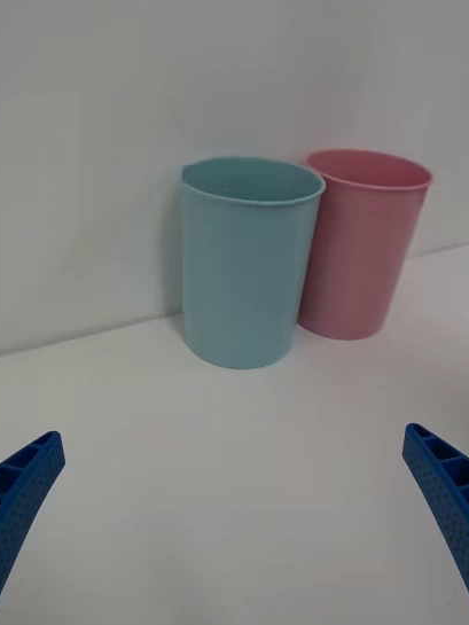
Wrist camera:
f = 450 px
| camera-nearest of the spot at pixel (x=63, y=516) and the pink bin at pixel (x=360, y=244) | The spot at pixel (x=63, y=516) |
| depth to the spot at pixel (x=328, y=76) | 57.3 cm |
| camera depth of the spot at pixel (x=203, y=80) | 49.6 cm |
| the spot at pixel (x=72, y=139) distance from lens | 46.1 cm |
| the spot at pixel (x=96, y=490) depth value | 38.9 cm |
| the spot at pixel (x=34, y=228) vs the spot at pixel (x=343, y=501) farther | The spot at pixel (x=34, y=228) |
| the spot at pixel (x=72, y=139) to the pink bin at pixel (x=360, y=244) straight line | 33.2 cm |
